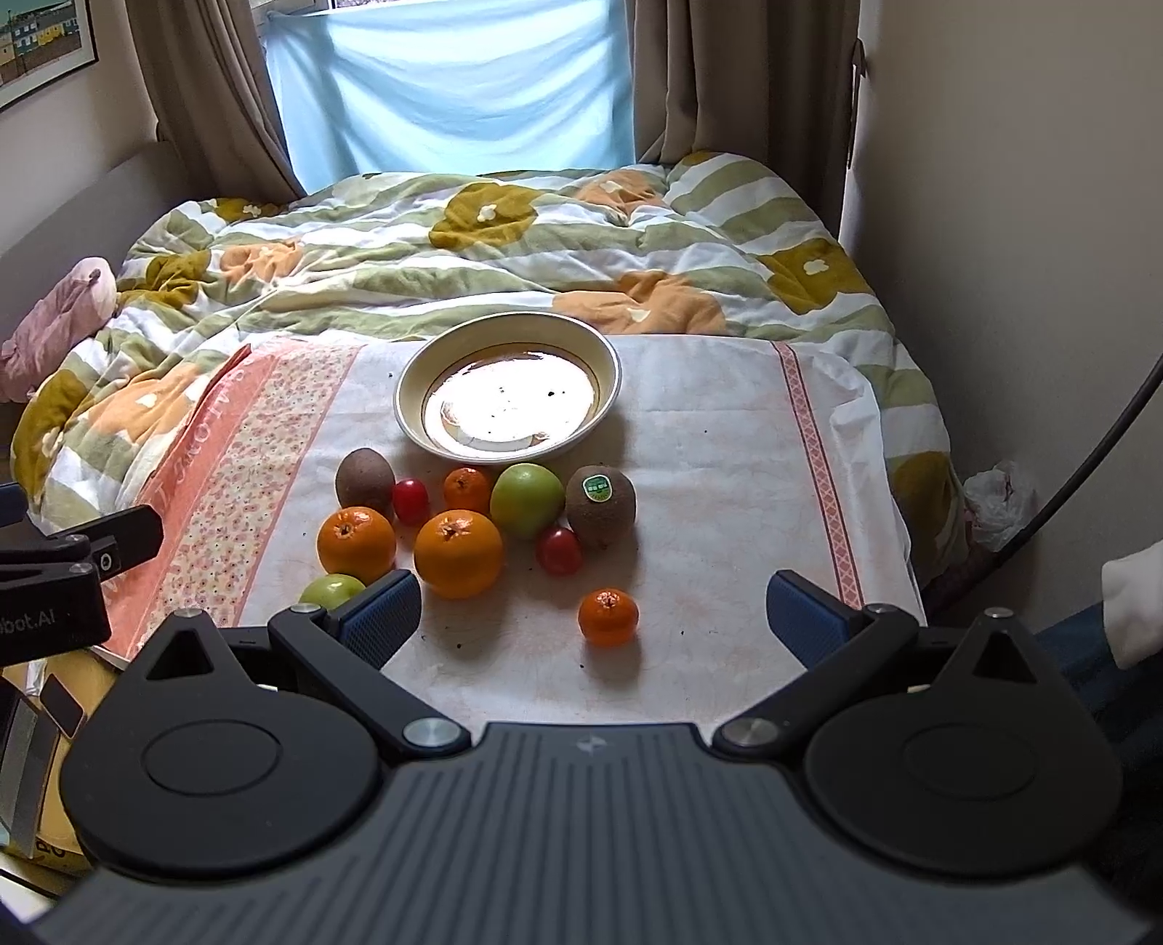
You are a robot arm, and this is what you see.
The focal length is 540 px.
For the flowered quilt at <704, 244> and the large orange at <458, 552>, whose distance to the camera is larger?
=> The flowered quilt.
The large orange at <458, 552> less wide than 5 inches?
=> Yes.
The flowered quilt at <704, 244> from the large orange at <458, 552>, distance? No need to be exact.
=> Around 33 inches.
